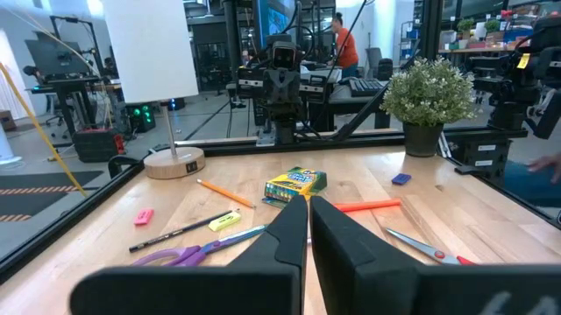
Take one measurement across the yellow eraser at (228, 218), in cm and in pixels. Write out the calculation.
True size: about 5.0 cm
Edges: (210, 228), (239, 214)
Size in pixels = sqrt((239 - 210)^2 + (228 - 214)^2) = 32 px
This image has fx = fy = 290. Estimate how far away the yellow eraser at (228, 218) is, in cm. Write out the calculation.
Distance from the camera = focal length * true size / size in pixels = 290 * 5.0 / 32 = 45.3 cm
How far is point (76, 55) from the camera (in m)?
3.828
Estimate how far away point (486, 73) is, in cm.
81.4
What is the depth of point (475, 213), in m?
0.423
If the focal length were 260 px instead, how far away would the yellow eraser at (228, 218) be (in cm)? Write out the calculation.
Distance from the camera = focal length * true size / size in pixels = 260 * 5.0 / 32 = 40.6 cm
